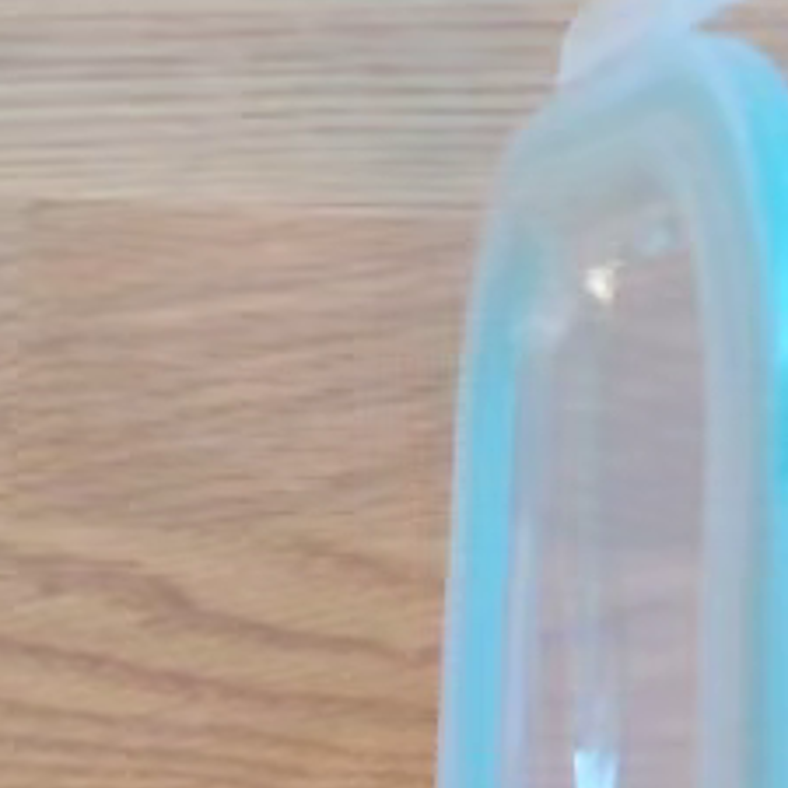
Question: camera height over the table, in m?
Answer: 0.341 m

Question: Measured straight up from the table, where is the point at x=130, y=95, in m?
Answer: 0.000 m

